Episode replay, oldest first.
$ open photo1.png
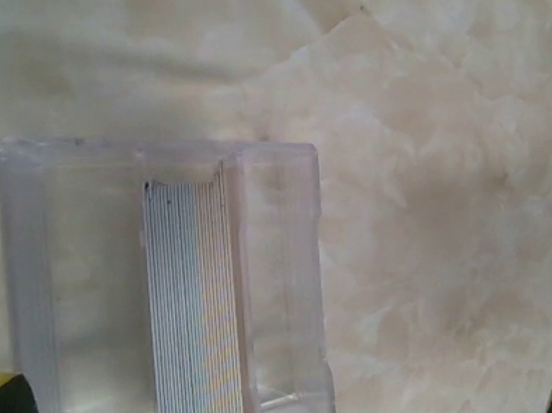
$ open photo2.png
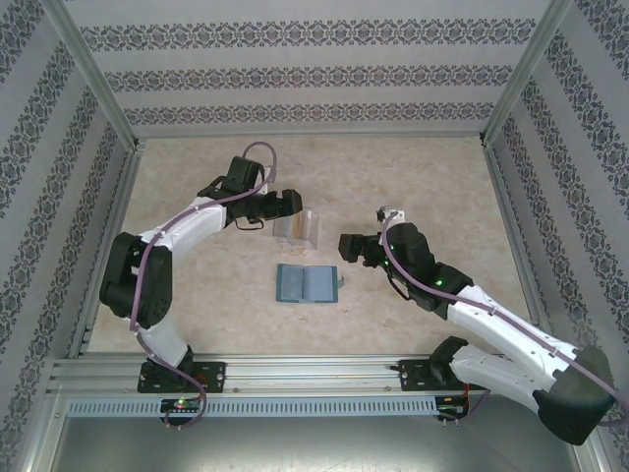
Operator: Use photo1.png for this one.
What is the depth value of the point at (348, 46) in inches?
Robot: approx. 10.0 inches
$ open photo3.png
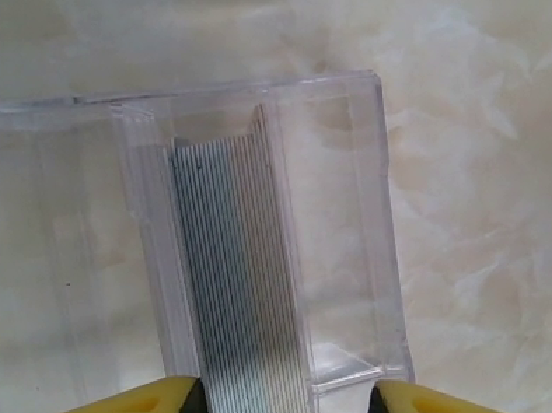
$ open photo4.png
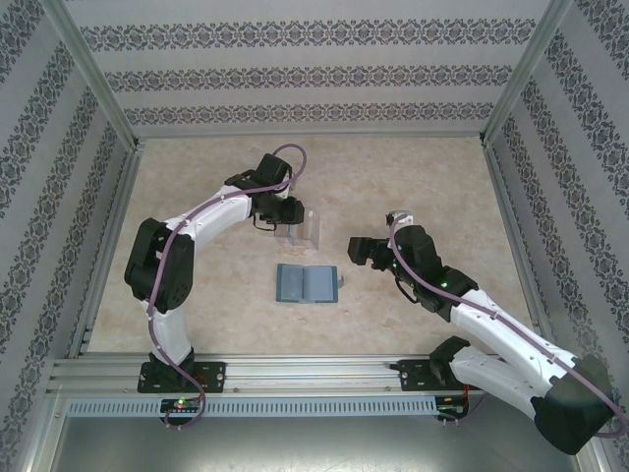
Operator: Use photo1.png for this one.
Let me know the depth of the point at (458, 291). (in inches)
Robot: approx. 11.5 inches
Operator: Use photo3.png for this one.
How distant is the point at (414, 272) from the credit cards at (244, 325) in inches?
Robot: approx. 4.3 inches
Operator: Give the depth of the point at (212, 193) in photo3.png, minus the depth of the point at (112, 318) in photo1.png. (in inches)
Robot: -3.5 inches
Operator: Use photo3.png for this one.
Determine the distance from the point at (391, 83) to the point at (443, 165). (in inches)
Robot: approx. 1.4 inches
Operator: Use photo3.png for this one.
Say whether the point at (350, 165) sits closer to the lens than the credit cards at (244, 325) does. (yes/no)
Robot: no
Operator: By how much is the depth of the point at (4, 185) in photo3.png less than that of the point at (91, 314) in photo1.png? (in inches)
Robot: 1.3 inches
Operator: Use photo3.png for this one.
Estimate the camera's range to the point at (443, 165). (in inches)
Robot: approx. 7.9 inches
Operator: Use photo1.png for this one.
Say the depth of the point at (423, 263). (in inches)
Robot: approx. 10.9 inches
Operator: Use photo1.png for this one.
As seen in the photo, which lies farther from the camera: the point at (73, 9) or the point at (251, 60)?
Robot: the point at (251, 60)
